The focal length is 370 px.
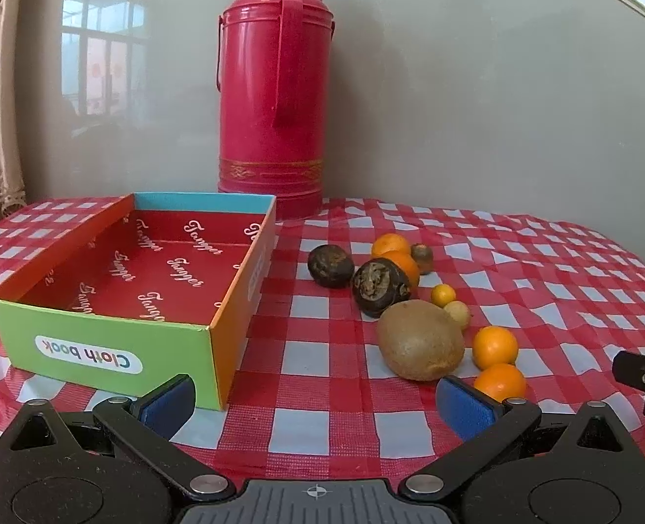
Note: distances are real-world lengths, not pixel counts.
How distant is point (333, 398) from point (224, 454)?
0.231 feet

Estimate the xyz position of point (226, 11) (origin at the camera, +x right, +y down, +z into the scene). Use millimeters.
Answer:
(-118, -320, 374)

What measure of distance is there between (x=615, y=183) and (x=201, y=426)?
82.4 cm

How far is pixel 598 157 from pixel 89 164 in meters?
0.975

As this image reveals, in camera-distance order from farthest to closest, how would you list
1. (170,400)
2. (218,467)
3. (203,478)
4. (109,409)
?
(218,467), (170,400), (109,409), (203,478)

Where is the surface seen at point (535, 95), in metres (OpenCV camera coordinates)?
(0.372, -0.300, 0.520)

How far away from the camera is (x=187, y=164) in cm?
57.9

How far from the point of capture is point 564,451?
6.0 cm

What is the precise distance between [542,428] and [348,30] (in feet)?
1.910

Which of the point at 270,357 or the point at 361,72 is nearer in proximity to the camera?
the point at 270,357

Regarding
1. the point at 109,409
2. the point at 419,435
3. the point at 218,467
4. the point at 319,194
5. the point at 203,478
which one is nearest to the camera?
the point at 203,478

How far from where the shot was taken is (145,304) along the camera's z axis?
0.877ft

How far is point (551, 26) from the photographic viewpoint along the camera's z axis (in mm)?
463

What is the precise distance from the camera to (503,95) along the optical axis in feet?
1.726

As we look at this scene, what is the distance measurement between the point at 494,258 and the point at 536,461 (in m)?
0.367

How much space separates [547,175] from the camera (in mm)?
576

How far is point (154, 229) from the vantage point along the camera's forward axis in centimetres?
37.8

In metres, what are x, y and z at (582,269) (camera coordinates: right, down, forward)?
(0.350, 0.003, 0.405)

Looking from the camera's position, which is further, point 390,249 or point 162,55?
point 162,55

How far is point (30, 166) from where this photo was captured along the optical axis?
561 mm

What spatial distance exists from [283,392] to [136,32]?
2.042ft

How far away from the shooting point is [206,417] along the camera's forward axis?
0.178 meters

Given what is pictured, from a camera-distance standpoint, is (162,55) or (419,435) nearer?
(419,435)
